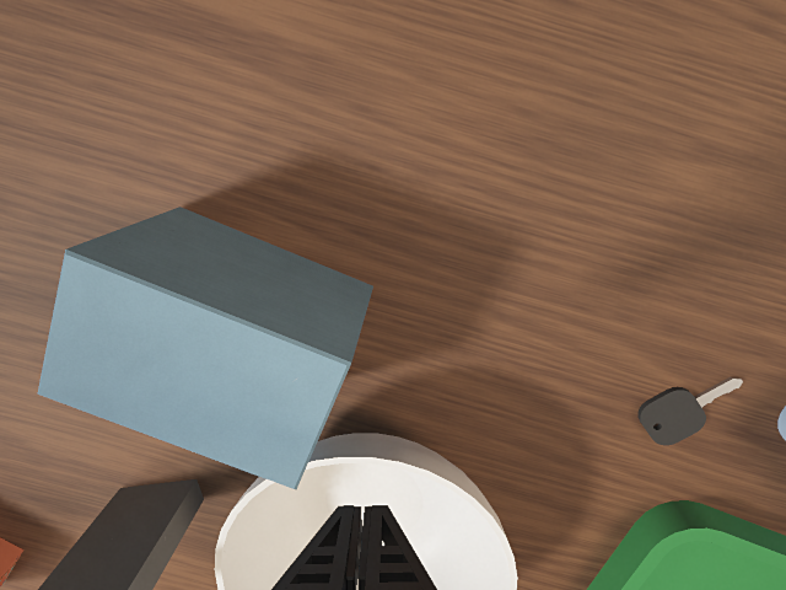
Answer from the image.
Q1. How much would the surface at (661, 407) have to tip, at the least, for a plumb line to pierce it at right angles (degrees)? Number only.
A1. 0

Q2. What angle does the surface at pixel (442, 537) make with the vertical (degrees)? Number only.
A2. 50

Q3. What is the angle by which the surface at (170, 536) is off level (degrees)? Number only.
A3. 90

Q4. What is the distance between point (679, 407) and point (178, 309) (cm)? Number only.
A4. 23

